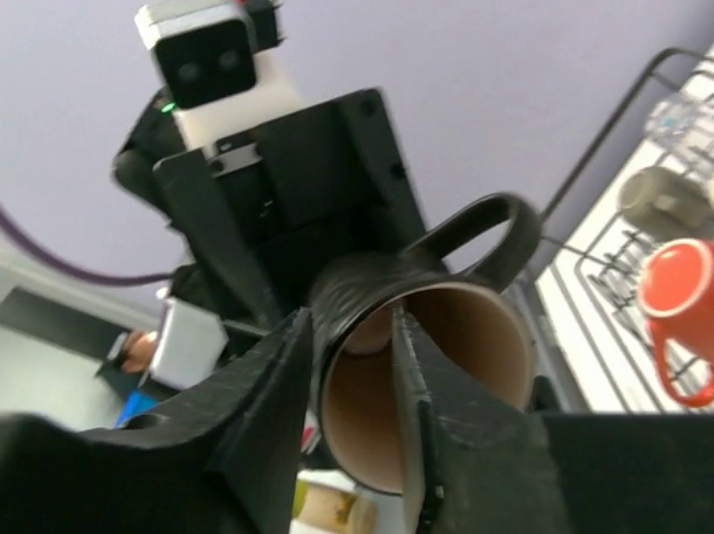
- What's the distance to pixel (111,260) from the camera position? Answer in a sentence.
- The estimated depth of pixel (111,260) from the camera is 82.9 centimetres.
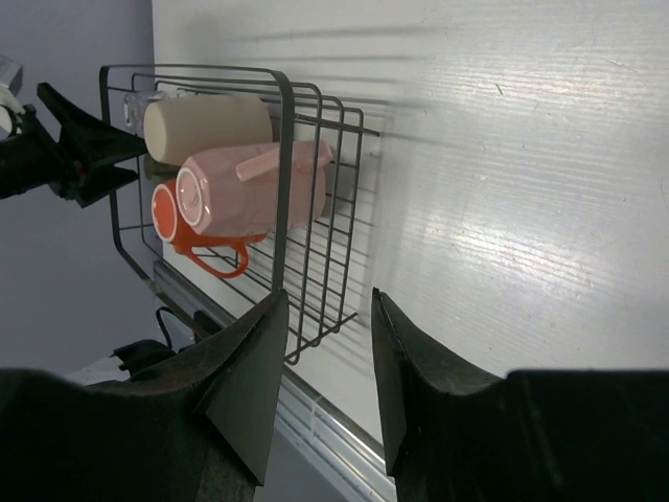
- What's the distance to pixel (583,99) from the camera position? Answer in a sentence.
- The estimated depth of pixel (583,99) from the camera is 23.7 centimetres.
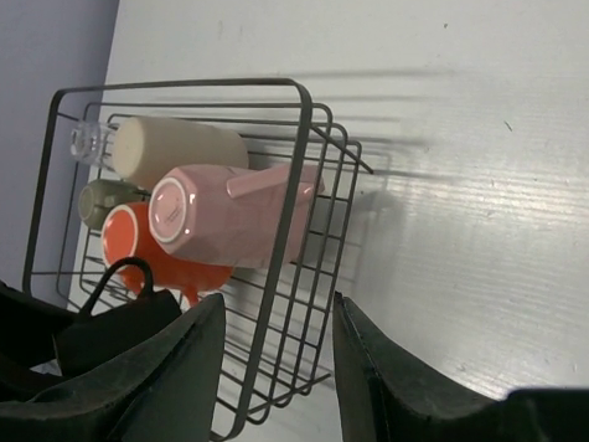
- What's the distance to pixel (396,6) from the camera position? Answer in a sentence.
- The estimated depth of pixel (396,6) from the camera is 40.6 centimetres.
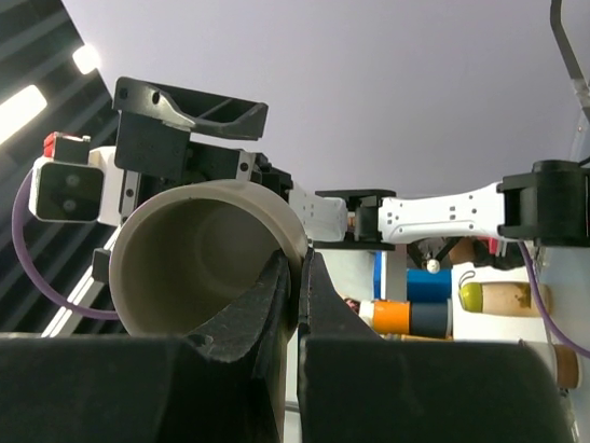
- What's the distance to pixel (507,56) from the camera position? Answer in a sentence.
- The estimated depth of pixel (507,56) from the camera is 61.8 centimetres.
